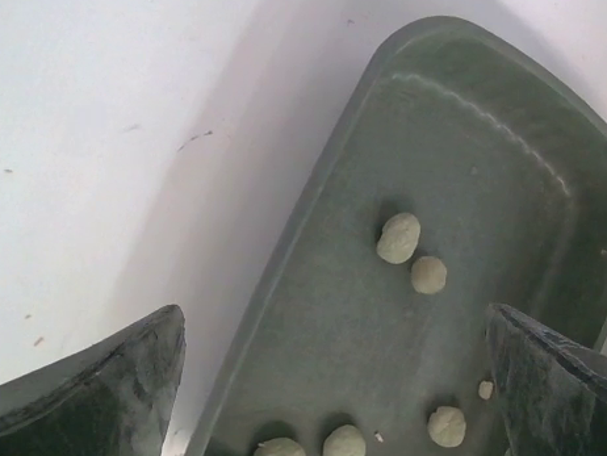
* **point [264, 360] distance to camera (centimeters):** 34.2
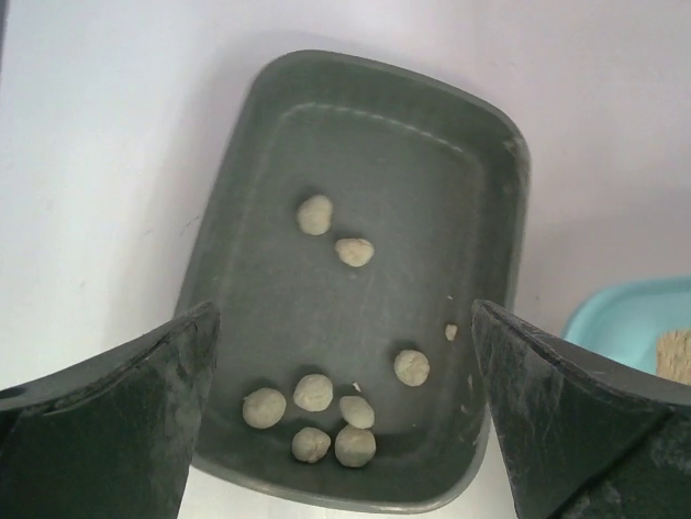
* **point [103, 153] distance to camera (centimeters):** 38.9
